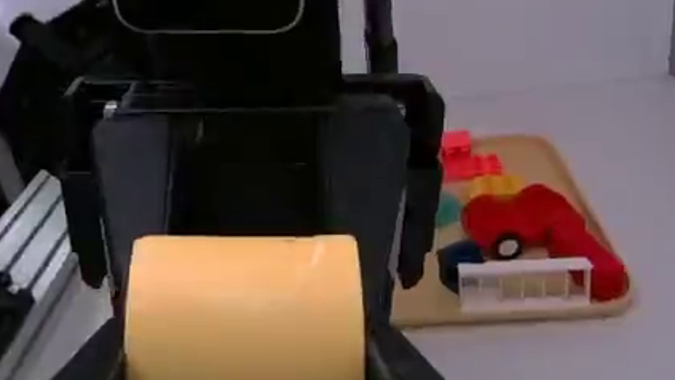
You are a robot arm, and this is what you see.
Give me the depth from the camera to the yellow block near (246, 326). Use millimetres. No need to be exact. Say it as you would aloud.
eighty-one millimetres

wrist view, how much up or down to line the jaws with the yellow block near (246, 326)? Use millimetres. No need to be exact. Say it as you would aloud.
up thirteen millimetres

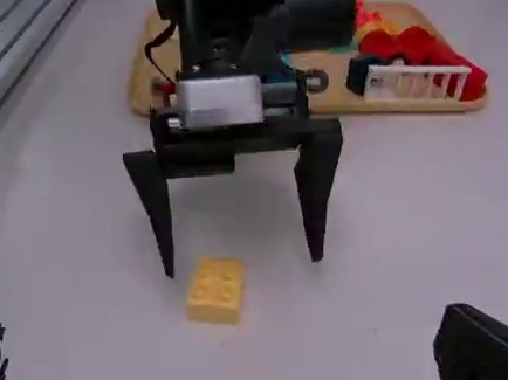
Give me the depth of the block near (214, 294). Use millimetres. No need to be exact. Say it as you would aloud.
two hundred eighty-eight millimetres

